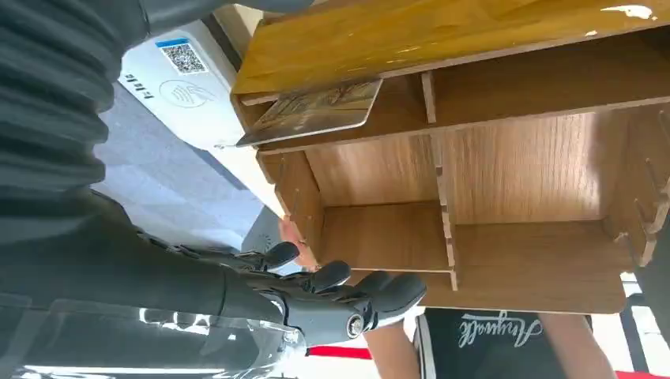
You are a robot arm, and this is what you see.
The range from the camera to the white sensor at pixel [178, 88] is 24 cm.
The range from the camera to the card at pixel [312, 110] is 15 cm.
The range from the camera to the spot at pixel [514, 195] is 24 cm.
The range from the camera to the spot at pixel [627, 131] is 19 cm.
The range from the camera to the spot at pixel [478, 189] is 24 cm.
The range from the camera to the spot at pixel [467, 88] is 17 cm.
